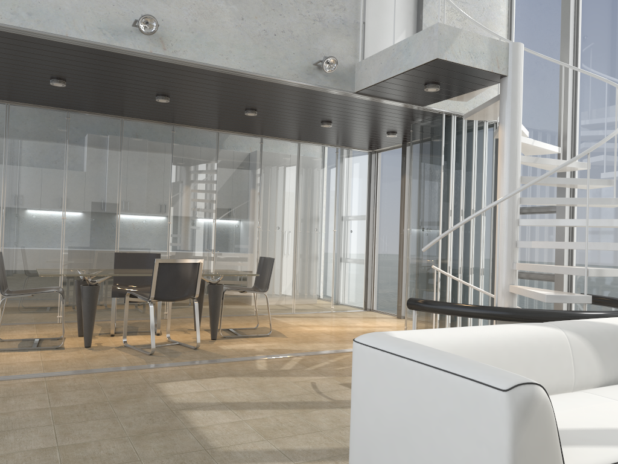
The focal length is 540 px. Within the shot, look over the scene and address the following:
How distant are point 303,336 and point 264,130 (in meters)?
3.01

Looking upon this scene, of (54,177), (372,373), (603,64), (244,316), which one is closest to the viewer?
(372,373)

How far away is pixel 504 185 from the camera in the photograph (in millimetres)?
4868

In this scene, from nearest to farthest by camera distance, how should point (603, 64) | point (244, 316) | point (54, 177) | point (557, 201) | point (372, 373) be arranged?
1. point (372, 373)
2. point (557, 201)
3. point (603, 64)
4. point (54, 177)
5. point (244, 316)

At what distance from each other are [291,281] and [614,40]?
17.1 feet

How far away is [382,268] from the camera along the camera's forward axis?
8827 mm

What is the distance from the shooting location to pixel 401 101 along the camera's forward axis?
5.87 m

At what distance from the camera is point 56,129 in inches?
264

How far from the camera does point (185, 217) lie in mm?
7503

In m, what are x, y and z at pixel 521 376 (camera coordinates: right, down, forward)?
(0.71, 0.48, 1.79)

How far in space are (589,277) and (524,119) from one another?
2.03 metres

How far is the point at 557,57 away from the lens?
607 centimetres

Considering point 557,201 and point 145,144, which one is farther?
point 145,144

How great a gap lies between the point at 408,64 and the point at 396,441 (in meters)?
3.58

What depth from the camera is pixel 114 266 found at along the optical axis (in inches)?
256

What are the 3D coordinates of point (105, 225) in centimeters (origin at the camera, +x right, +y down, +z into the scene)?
(-266, -9, 702)

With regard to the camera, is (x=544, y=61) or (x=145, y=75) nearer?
(x=145, y=75)

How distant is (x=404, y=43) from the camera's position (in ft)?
16.0

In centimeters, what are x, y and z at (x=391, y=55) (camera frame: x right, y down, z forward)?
(78, -166, 503)

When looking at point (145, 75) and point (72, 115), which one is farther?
point (72, 115)

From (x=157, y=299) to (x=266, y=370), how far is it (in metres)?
1.33

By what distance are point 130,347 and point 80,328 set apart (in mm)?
877

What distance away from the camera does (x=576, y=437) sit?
2131 mm
